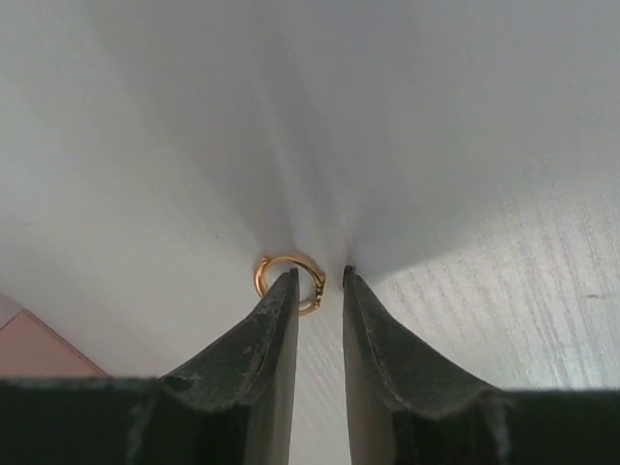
- Estimate the camera's range to point (x=440, y=299). In inches, please.
- 5.7 in
- Estimate the camera's range to point (x=327, y=332). In inches, please.
- 6.3 in
- Estimate the camera's range to point (x=213, y=101). In inches, please.
- 5.1 in
- Estimate the camera's range to point (x=283, y=191). In inches, please.
- 5.5 in
- Estimate the camera's range to point (x=374, y=14). In inches, please.
- 4.4 in
- Estimate the camera's range to point (x=539, y=381). In inches, please.
- 6.0 in
